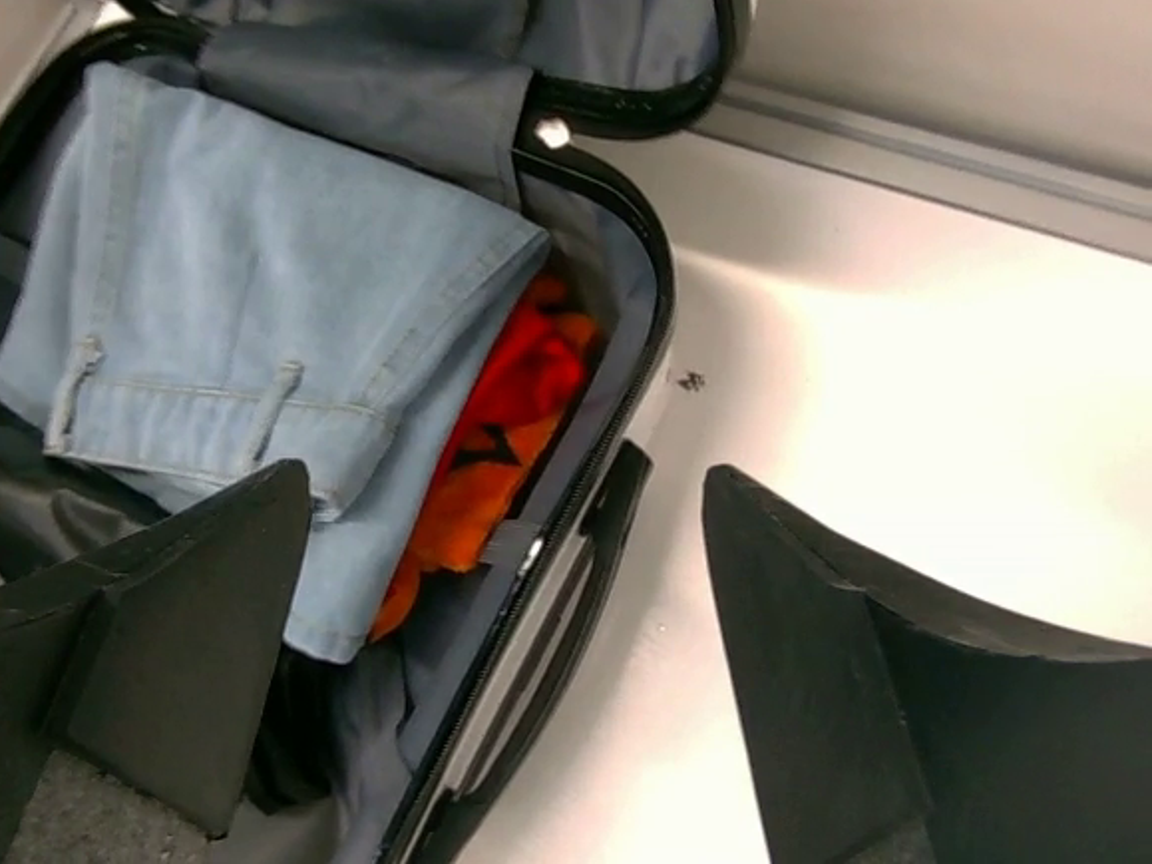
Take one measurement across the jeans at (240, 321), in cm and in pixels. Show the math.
Real size ~ 19.4 cm
Edges: (156, 498), (326, 143)
Size in the image = sqrt((326 - 156)**2 + (498 - 143)**2) = 394 px
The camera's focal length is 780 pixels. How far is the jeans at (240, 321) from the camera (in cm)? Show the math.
Distance from the camera = focal length * real size / size in the image = 780 * 19.4 / 394 = 38.4 cm
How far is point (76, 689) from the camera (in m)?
0.075
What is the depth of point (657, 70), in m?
0.325
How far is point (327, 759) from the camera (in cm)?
39.0
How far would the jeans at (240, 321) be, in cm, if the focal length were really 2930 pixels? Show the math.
Distance from the camera = focal length * real size / size in the image = 2930 * 19.4 / 394 = 144.3 cm
